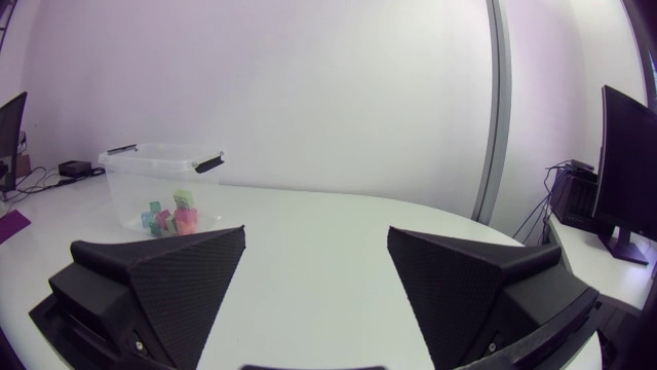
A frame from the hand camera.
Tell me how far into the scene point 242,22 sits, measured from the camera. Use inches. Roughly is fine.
26 inches
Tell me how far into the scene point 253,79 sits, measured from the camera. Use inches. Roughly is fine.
28 inches
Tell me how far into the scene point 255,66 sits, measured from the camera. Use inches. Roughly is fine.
28 inches
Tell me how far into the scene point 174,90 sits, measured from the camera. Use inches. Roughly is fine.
28 inches
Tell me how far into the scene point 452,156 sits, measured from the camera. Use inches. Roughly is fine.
32 inches
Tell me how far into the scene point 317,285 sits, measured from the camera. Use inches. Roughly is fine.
14 inches
